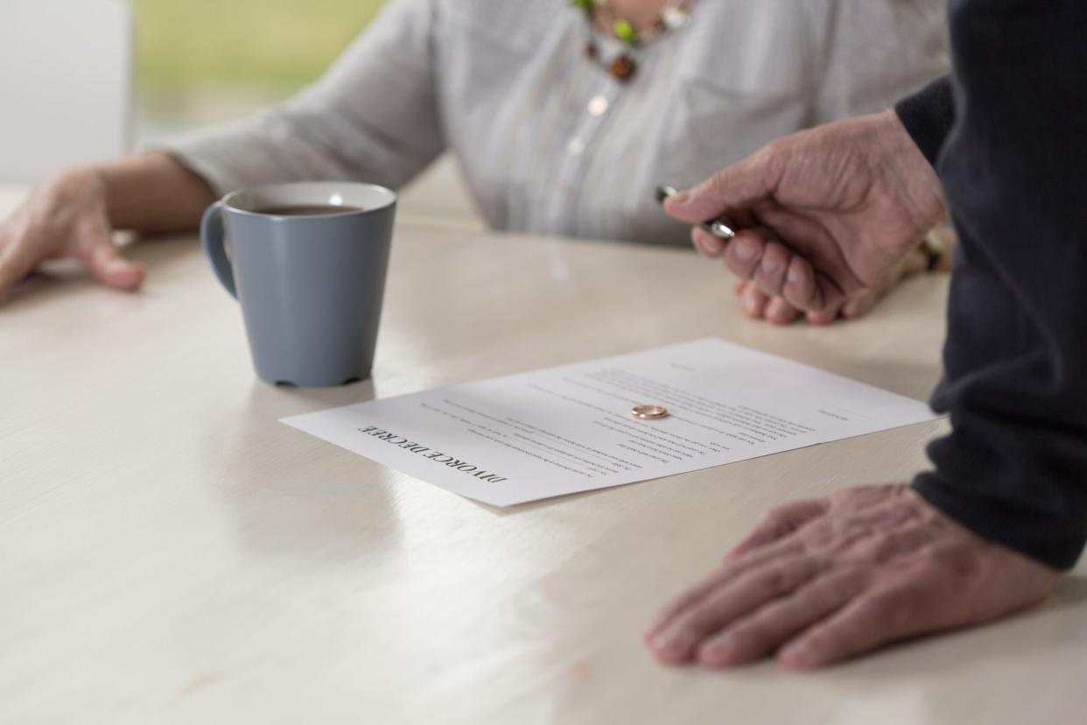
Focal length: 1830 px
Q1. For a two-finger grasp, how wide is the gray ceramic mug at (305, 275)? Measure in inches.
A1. 3.1 inches

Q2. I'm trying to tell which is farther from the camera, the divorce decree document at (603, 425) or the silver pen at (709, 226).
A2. It's the silver pen.

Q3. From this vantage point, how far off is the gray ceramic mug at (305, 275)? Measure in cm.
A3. 87.6 centimetres from the camera.

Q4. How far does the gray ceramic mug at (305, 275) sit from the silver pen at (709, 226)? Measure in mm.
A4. Just about 229 millimetres.

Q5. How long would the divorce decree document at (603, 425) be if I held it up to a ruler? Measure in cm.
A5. Somewhere around 29.8 centimetres.

